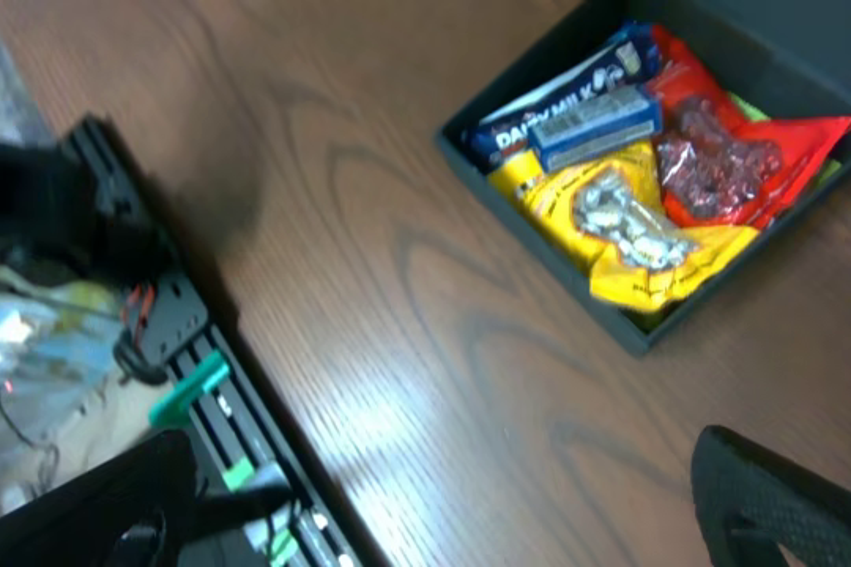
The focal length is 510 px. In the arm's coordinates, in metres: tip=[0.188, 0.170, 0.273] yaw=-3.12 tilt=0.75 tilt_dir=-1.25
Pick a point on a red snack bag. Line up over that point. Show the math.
Red snack bag: at (741, 164)
Spot straight below the gripper: (544, 440)
Error right in the picture ≈ 0.132 m
Error up in the picture ≈ 0.162 m
Picture right, in the arm's axes = (cos(yaw), sin(yaw)) = (cos(-3.12), sin(-3.12)) = (-1.000, -0.022)
Picture up, in the arm's axes = (-sin(yaw), cos(yaw)) = (0.022, -1.000)
Move = error right × picture right + error up × picture up = 0.132 × (-1.000, -0.022) + 0.162 × (0.022, -1.000) = (-0.128, -0.165) m
Goal = tip + move = (0.188, 0.170) + (-0.128, -0.165) = (0.060, 0.005) m
Distance to move = √((-0.128)² + (-0.165)²) = 0.209 m
Lined up to begin with (within 0.02 m)? 0.209 ≥ 0.02, so no
